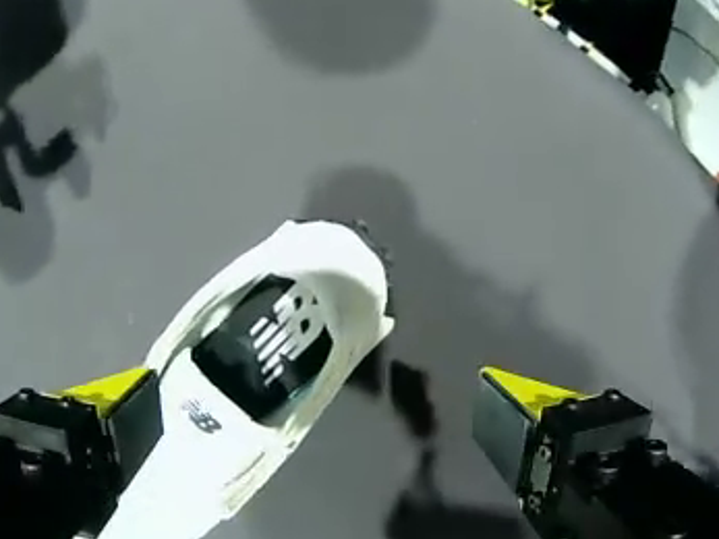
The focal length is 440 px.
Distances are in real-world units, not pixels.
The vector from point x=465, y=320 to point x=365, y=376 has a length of 7.3 cm.
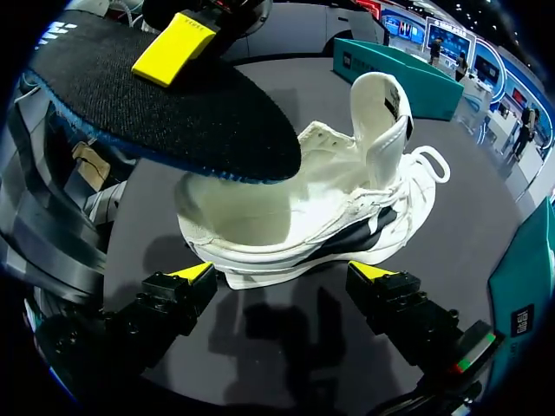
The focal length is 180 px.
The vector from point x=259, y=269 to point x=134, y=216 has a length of 25.7 cm.
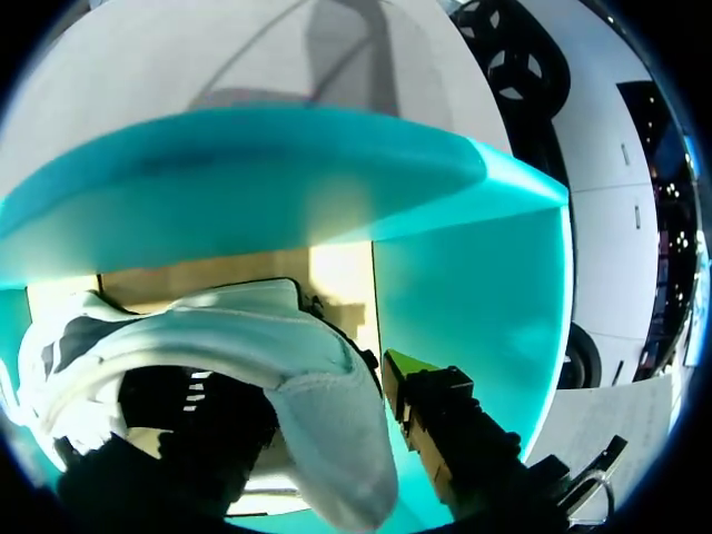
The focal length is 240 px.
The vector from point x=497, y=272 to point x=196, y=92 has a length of 23.7 cm.
